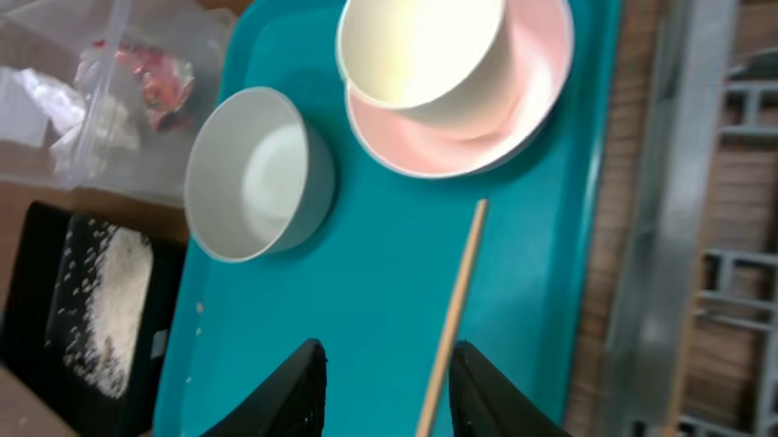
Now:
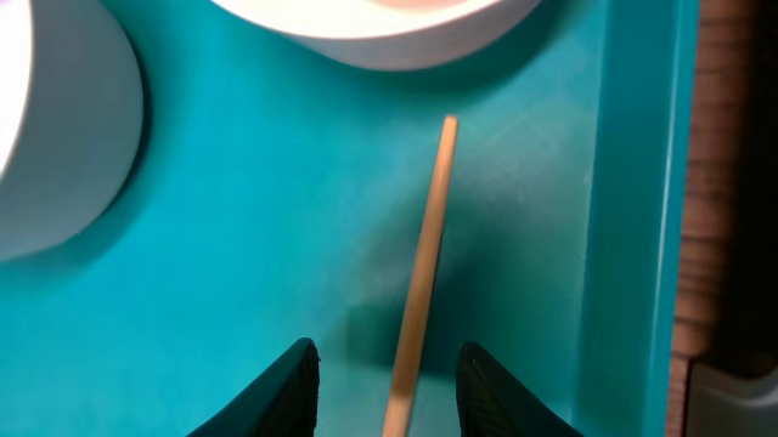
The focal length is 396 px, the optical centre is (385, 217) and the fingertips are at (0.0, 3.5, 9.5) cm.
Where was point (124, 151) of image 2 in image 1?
[326, 203]
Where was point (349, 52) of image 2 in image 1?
[430, 181]
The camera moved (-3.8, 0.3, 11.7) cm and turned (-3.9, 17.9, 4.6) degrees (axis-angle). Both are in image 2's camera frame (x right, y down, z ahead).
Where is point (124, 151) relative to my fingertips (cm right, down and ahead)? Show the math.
Same point in image 1: (326, 203)
Lens distortion: small
With the camera's turn undone = (326, 203) rotated by (3.9, -17.9, -4.6) degrees = (186, 183)
Shift in x = 186 - 124 = 62 px
Pixels from centre = 186 - 385 = -199 px
Depth = (focal length · move right - pixels from centre · move ahead) / shift = (396 · (-3.8) - (-199) · 11.7) / 62 = (-1504.8 - (-2328.3)) / 62 = 823.5 / 62 = 13.3 cm
Right of the camera = (x - centre x) · depth / focal length = (124 - 385) · 13.3 / 396 = -8.8 cm
Down from the camera = (y - centre y) · depth / focal length = (151 - 217) · 13.3 / 396 = -2.2 cm
Offset = (right, down, depth) - fingertips = (-8.8, -2.2, 13.3) - (0.0, 3.5, 9.5) = (-8.8, -5.7, 3.8) cm
Between the fingers? no
